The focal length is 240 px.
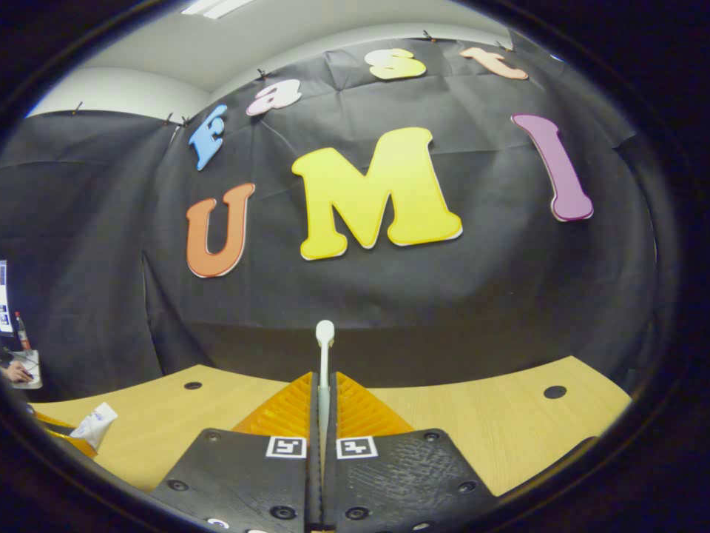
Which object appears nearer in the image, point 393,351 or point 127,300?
point 393,351

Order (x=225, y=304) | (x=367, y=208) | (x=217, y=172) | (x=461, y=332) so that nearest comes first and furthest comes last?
1. (x=461, y=332)
2. (x=367, y=208)
3. (x=225, y=304)
4. (x=217, y=172)

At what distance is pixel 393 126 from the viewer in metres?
0.49

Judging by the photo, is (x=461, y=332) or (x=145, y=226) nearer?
(x=461, y=332)

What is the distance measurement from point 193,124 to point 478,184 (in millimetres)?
1322

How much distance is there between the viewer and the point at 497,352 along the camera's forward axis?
389mm

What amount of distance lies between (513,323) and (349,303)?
343mm

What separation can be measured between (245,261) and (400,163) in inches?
18.68

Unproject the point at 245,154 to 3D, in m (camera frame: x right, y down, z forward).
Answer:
(-0.356, -0.437, 0.655)

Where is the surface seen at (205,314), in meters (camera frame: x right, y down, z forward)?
(-0.452, 0.165, 0.604)

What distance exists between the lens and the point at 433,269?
431mm

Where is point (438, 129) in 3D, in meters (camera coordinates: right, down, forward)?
(0.207, -0.362, 0.443)

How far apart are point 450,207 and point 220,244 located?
0.62m

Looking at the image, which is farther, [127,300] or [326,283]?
[127,300]

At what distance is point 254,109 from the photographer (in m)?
0.67

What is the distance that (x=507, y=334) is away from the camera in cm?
38.0

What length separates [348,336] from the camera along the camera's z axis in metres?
0.47

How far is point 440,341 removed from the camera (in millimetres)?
421

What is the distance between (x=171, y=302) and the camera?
2.183ft

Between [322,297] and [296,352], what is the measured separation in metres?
0.17

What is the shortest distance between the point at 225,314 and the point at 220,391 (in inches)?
9.73

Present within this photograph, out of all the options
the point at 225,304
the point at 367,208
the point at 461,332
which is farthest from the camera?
the point at 225,304

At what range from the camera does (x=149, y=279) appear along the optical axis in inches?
27.52
